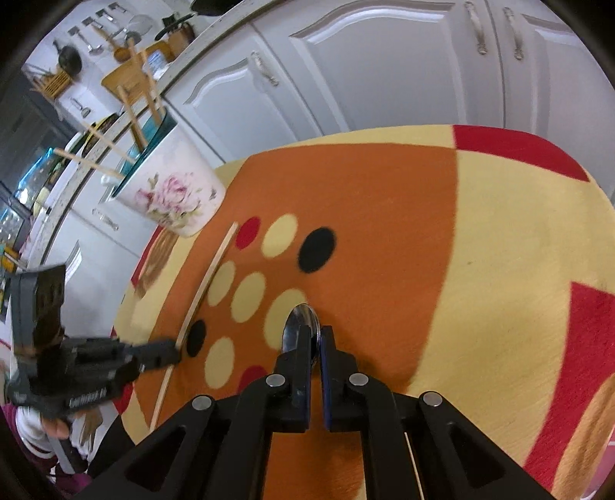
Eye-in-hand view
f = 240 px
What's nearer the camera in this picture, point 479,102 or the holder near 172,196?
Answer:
holder near 172,196
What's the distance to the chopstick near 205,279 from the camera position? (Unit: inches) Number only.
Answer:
8.2
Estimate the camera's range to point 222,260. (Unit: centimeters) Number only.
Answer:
21.2
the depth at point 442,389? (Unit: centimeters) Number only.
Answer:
9.0
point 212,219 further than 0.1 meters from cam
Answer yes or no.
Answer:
yes
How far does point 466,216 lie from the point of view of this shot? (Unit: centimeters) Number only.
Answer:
12.2
